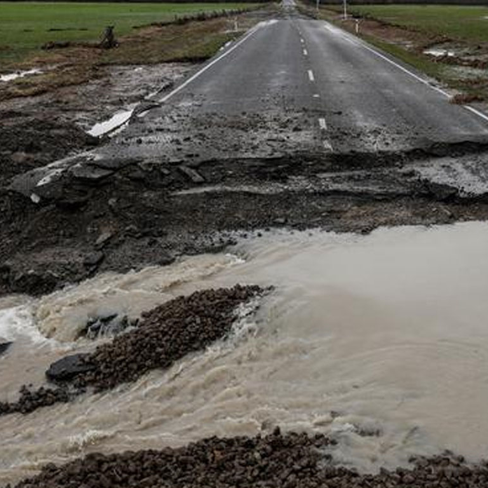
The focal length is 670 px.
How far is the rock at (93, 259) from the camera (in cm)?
908.6
